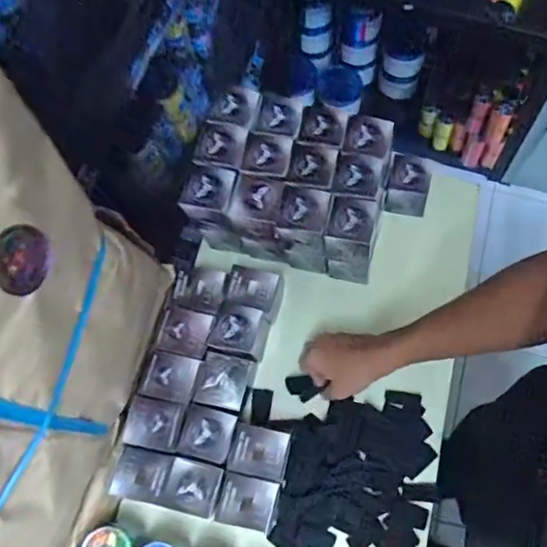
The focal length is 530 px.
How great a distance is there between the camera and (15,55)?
2.575ft

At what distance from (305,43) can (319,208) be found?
3.536 ft

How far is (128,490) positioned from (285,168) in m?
0.436

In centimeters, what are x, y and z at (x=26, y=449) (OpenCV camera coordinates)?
(-20.0, 14.7, 46.1)

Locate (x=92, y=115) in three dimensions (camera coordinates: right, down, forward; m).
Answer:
(-0.271, -0.241, 0.906)

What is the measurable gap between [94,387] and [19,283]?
0.625 ft

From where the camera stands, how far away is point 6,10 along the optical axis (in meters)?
0.750

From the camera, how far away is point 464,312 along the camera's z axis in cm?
51.8

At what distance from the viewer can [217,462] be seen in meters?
0.643

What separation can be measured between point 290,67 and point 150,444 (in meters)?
1.341

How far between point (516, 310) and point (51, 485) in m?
0.465

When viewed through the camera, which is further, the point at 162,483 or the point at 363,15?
the point at 363,15

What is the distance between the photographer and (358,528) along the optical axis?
2.120ft

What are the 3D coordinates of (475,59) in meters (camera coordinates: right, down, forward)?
(0.509, -0.534, 1.322)

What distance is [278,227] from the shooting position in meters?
0.675

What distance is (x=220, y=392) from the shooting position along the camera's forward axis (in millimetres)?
682

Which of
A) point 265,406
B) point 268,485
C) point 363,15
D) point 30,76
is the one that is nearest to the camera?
point 268,485

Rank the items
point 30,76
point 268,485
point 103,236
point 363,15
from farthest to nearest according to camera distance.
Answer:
point 363,15 > point 30,76 > point 268,485 > point 103,236

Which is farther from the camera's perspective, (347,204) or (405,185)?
(405,185)

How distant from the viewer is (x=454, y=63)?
1.355 m

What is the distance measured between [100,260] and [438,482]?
1.591ft

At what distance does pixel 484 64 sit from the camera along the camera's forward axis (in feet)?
4.358

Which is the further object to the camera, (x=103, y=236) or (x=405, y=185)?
(x=405, y=185)
